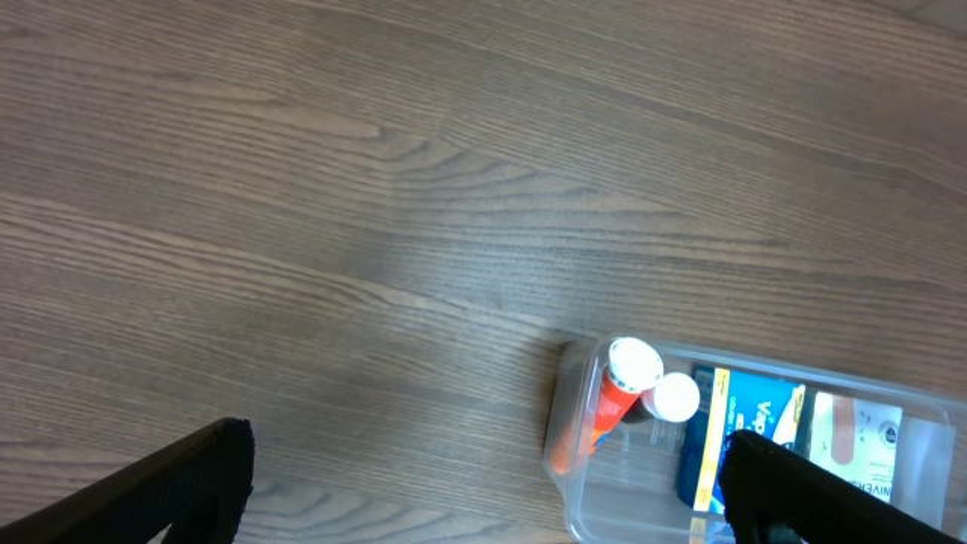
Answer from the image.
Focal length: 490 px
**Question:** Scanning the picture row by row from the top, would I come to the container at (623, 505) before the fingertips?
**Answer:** no

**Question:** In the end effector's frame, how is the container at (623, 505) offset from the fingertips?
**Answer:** 11.3 cm to the right; 27.5 cm down; 20.5 cm forward

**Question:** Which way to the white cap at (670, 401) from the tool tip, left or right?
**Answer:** right

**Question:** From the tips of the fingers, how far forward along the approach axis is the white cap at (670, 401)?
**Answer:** 16.0 cm

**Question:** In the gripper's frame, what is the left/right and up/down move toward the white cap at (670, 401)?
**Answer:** 11.1 cm to the right; 12.7 cm down

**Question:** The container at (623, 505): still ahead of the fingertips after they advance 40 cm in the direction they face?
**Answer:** no

